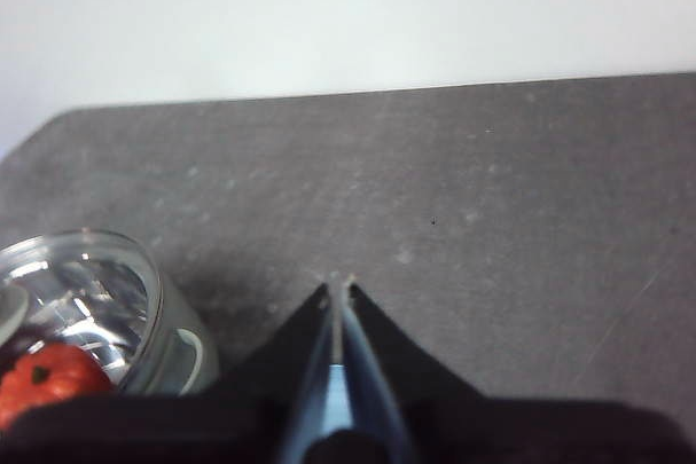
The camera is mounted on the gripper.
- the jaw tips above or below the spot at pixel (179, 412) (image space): Above.
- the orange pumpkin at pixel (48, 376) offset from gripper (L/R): Left: 21 cm.
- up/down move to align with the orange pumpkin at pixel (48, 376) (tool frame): Down: 19 cm.
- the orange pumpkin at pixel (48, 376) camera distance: 39 cm.
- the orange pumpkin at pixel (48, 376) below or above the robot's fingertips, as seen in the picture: Below.
